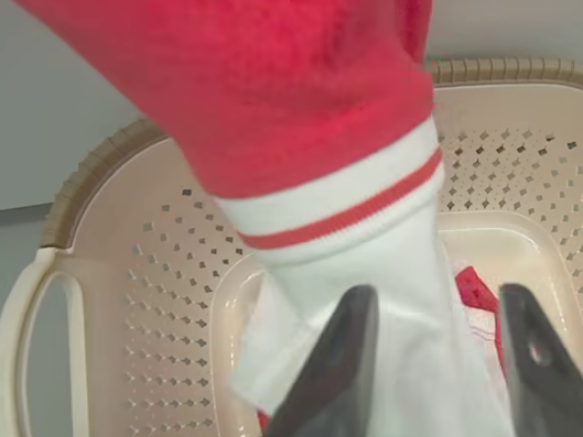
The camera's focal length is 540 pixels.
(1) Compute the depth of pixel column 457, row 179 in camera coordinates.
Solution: 12.2 in
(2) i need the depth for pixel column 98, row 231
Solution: 10.0 in
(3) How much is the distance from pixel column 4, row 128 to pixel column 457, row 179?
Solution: 9.0 in
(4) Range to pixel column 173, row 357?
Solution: 11.7 in
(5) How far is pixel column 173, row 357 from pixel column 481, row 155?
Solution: 7.6 in
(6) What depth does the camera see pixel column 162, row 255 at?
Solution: 11.2 in
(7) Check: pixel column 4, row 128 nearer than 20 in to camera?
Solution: Yes
